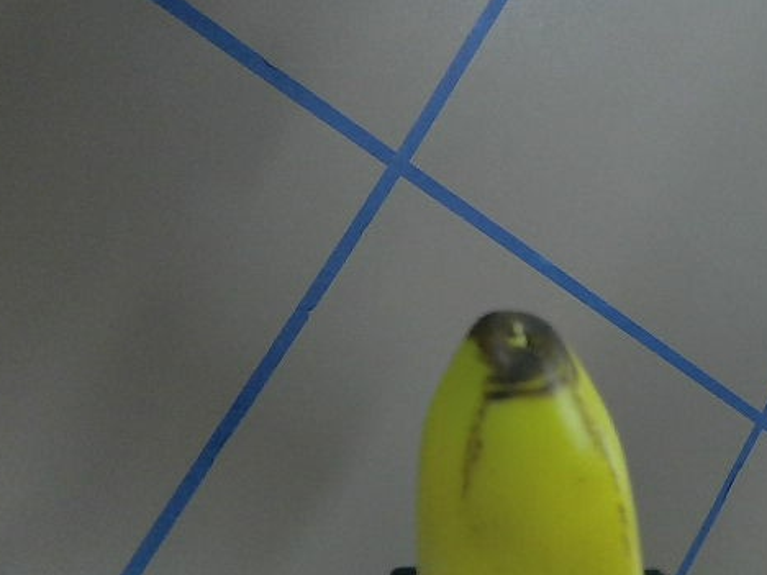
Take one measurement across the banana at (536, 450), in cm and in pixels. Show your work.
Physical size ≈ 4.5 cm
Endpoints: (422, 450), (621, 450)
Size in pixels = 621 − 422 = 199 px
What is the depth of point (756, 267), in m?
0.61
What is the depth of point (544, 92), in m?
0.51
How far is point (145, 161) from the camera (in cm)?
40.3
